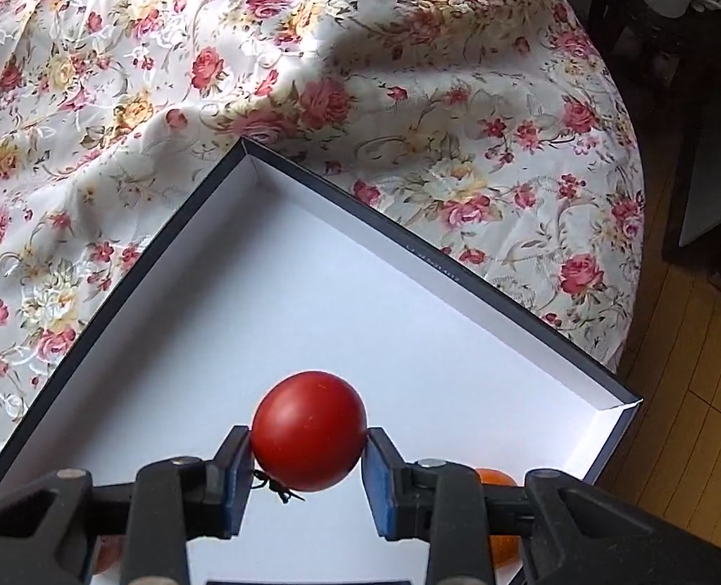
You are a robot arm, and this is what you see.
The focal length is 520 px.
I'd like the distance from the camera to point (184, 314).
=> That's 0.248 m.
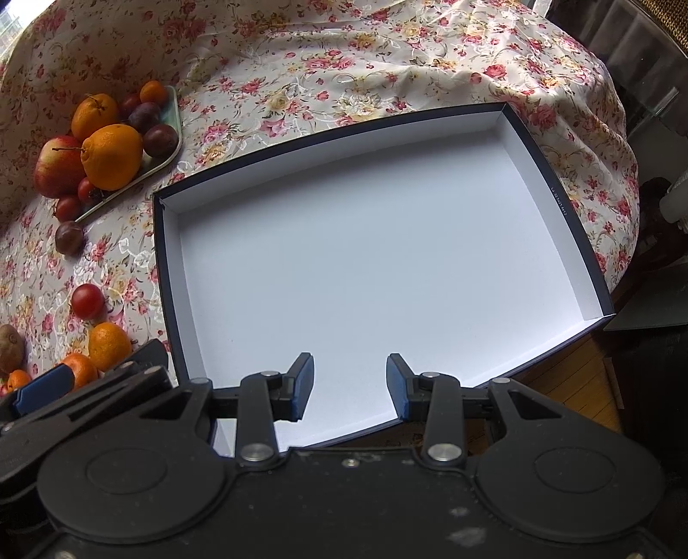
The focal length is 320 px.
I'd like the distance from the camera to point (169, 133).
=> That's 0.252 m.
